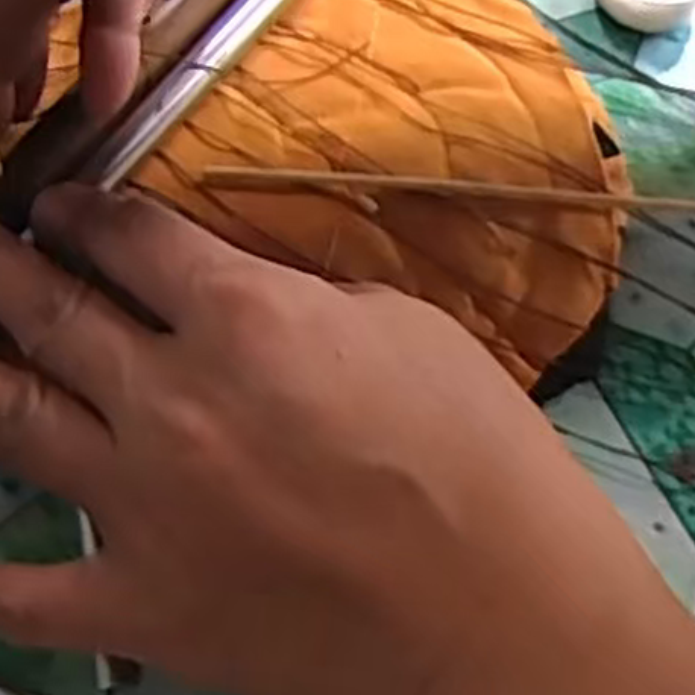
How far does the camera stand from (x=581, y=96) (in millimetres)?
313

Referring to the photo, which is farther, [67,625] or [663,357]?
[663,357]

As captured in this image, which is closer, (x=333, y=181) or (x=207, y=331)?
(x=207, y=331)

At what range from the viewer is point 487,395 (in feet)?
0.752

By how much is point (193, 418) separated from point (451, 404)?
0.157ft

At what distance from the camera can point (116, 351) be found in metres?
0.232

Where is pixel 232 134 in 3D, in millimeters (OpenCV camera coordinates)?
(-30, -56, 300)

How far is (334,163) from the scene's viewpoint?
29.5 centimetres

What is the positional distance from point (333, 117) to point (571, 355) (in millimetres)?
87

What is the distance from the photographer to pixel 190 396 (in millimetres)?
215

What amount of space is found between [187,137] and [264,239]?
0.126ft

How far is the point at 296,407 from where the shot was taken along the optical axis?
0.213 m

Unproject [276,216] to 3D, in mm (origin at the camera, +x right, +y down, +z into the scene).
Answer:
(-18, -33, 289)

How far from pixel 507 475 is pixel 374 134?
0.114 meters

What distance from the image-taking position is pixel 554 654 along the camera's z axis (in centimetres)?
20.6

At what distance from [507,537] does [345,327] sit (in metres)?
0.047

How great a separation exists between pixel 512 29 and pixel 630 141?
0.045 m

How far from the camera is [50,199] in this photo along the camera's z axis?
274mm

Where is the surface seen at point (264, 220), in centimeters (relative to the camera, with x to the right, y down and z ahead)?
(-2.1, -3.2, 28.8)

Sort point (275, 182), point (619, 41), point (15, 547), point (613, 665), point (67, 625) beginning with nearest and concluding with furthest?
point (613, 665), point (67, 625), point (15, 547), point (275, 182), point (619, 41)

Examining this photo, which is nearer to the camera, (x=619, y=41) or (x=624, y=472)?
(x=624, y=472)

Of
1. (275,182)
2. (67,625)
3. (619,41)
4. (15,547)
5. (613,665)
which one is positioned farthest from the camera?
(619,41)

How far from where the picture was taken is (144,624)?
0.225 meters
